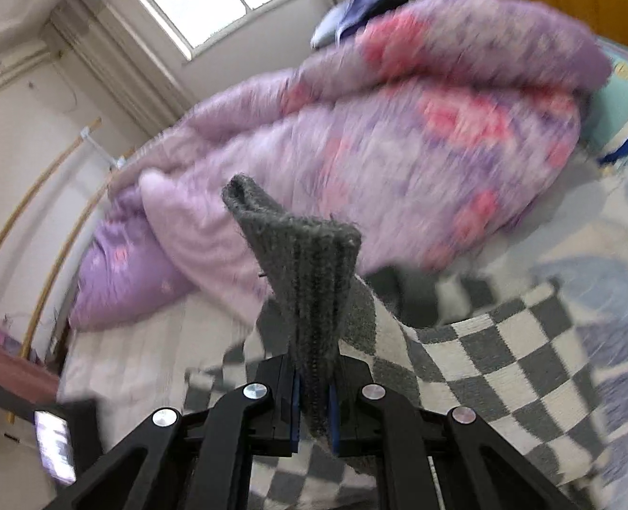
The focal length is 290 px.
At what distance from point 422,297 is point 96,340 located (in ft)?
3.212

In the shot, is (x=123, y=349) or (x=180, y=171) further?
(x=180, y=171)

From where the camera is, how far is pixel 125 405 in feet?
1.672

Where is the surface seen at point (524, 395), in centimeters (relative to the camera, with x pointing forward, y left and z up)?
(22.3, -22.5, -14.7)

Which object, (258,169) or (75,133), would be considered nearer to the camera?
(258,169)

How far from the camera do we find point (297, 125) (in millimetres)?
486

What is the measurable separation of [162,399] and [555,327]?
65.2 cm

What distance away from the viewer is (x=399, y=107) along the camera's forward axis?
352 mm

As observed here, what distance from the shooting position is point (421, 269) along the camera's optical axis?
310 millimetres

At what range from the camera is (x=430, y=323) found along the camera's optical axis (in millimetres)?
320

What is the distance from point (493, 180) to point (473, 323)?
0.166 m

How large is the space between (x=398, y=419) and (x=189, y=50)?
318.8cm

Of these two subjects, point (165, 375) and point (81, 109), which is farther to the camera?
point (81, 109)

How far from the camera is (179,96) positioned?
7.727 ft

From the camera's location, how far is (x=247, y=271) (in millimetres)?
479

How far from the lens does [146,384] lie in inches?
20.44

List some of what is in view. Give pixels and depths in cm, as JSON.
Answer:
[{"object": "checkered cloth", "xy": [499, 380], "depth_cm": 24.8}]

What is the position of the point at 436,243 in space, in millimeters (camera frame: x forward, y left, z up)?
(313, -139, 14)
